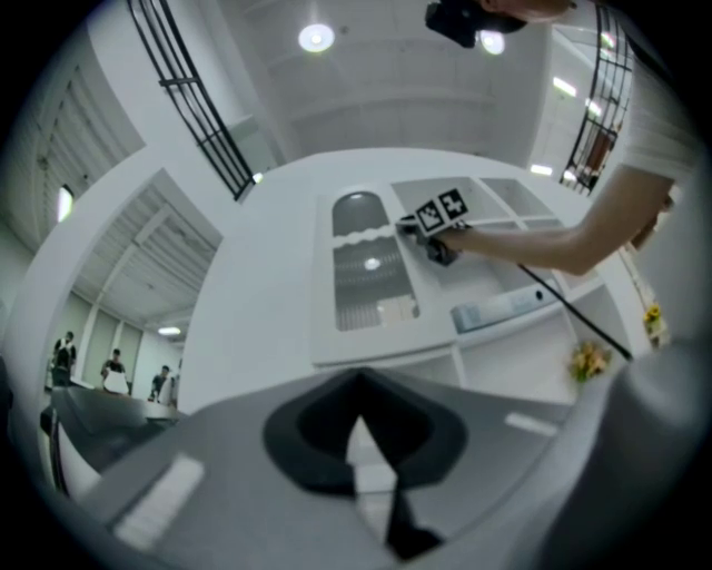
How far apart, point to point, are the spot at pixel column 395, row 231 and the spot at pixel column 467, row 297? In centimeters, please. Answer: 38 centimeters
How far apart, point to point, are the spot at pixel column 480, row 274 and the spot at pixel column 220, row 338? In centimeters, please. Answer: 124 centimeters
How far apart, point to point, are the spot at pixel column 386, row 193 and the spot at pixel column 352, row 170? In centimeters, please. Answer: 101 centimeters
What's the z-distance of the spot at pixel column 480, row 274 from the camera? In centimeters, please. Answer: 61 centimeters
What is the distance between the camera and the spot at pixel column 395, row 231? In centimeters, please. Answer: 46 centimeters
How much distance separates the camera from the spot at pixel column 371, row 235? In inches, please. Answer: 18 inches
